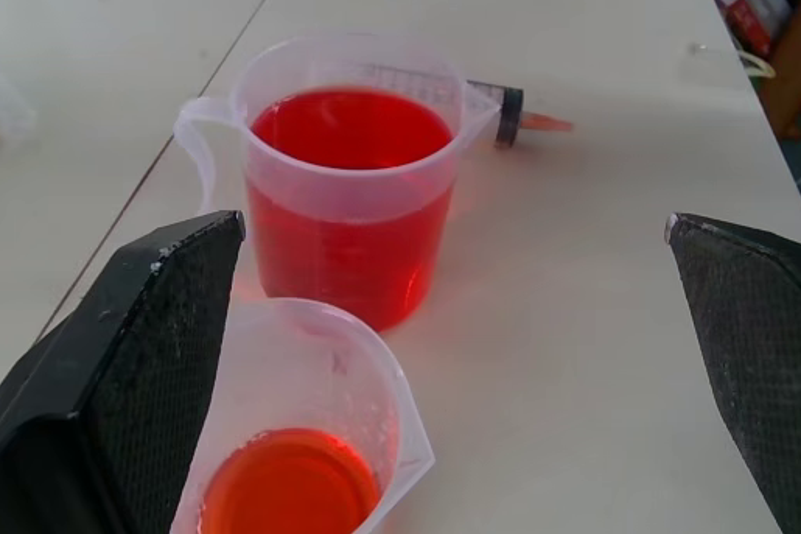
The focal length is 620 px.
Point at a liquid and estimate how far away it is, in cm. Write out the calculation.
Pixel: (285, 498)
Endpoints: (204, 493), (378, 493)
Apparent size = 378 − 204 = 174 px
True size ≈ 5.9 cm
Distance from the camera = focal length × true size / apparent size = 620 × 5.9 / 174 = 21.0 cm
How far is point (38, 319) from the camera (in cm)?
26.4
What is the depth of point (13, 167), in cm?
32.5
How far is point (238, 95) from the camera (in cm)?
23.9
